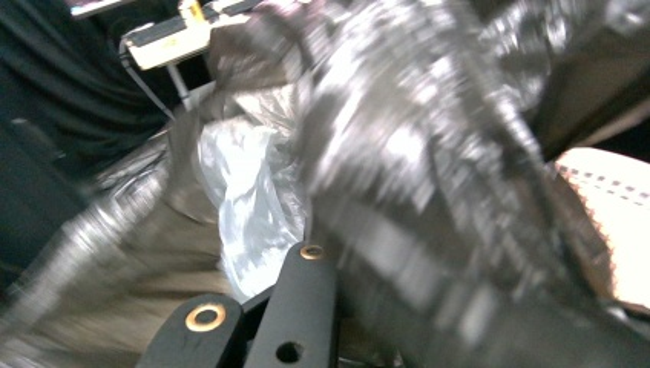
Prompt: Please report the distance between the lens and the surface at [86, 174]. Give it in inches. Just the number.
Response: 71.3

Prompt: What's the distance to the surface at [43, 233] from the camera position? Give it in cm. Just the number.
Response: 135.0

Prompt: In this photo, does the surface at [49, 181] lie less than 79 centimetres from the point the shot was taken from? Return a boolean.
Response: False

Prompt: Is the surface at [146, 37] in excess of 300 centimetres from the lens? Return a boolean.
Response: False

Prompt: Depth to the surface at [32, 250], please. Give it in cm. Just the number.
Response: 133.8

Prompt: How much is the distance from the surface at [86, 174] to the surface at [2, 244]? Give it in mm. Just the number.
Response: 633

